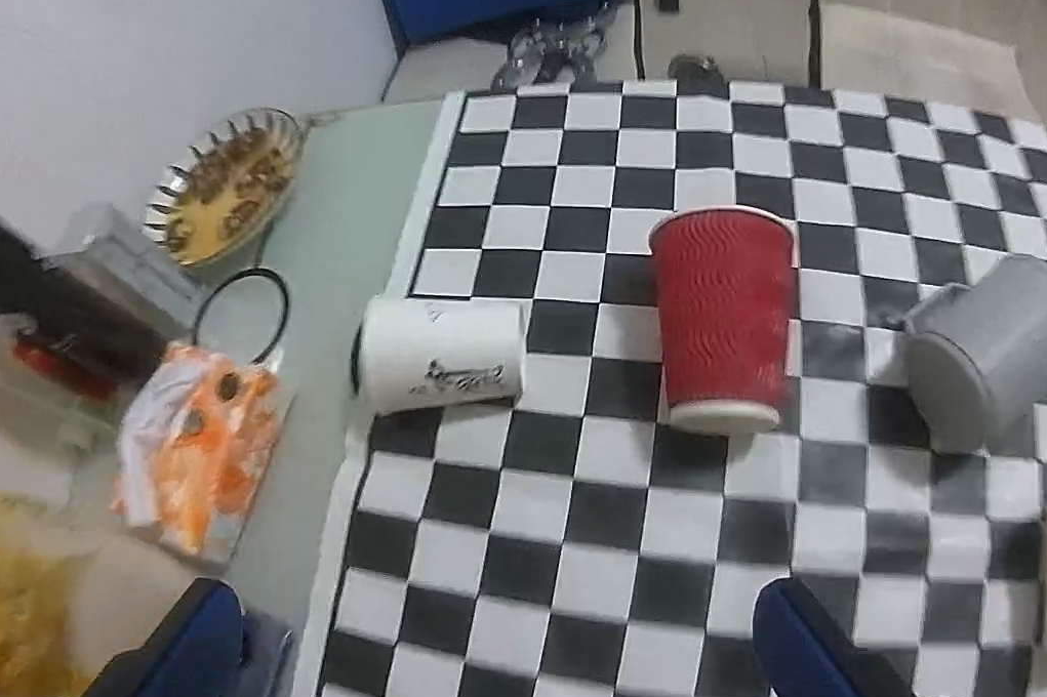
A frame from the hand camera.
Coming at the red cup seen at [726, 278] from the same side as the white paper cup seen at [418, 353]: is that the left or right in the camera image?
left
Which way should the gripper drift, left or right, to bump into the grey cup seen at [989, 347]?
right
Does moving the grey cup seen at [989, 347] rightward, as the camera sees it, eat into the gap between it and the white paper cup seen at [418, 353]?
no
